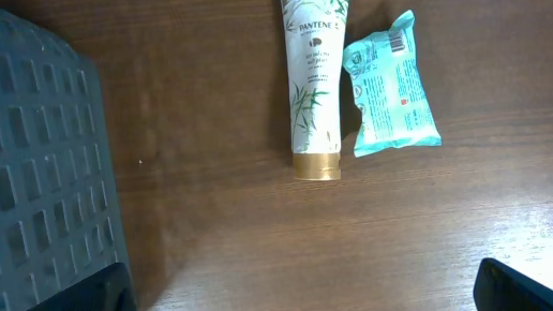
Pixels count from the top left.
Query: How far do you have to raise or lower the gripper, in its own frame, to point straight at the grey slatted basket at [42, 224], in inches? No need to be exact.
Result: 3 in down
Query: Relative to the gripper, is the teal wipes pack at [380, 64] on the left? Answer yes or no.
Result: No
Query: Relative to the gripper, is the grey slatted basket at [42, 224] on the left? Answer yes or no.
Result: Yes
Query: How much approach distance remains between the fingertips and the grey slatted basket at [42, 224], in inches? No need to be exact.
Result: 5 in
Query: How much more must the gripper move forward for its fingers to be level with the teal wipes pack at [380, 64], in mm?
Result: 265 mm
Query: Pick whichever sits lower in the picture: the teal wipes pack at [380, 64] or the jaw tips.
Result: The jaw tips
